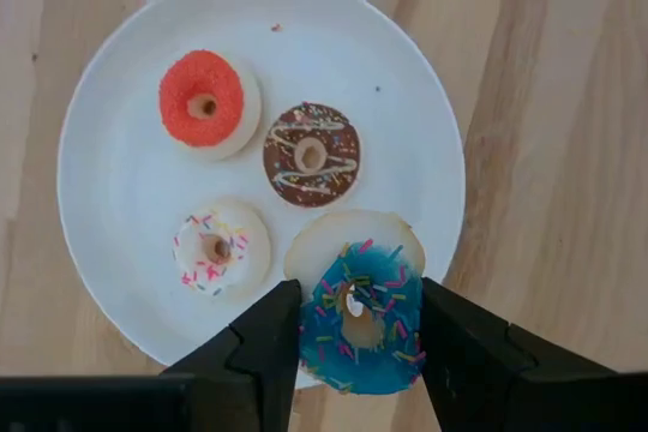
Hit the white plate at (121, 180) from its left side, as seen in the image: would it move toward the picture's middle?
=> Yes
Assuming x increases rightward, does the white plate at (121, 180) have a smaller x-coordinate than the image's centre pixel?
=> Yes
